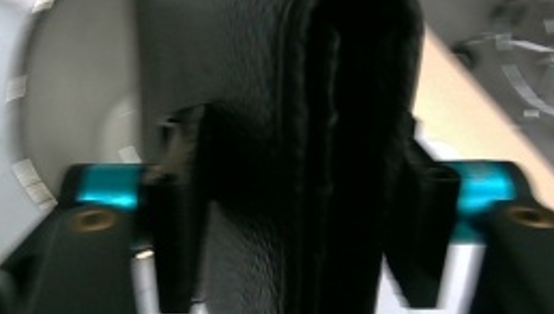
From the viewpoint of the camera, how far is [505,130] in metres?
0.361

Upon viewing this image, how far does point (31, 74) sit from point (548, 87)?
1187 mm

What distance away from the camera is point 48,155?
0.660ft

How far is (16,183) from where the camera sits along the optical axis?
0.245 metres

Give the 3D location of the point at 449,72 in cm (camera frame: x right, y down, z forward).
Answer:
(12.8, -6.3, 36.0)

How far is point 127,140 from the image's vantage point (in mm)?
253

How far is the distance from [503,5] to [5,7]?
1.237 metres

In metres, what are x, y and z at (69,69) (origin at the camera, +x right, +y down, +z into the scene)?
(-0.095, -0.040, 0.208)

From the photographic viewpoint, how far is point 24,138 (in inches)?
7.45

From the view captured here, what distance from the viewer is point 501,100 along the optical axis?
113.6cm

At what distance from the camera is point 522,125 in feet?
3.737

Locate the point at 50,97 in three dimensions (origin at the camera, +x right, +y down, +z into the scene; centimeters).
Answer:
(-10.2, -2.7, 20.4)

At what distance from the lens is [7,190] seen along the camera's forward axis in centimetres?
24.3

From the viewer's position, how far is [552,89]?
1.128 m
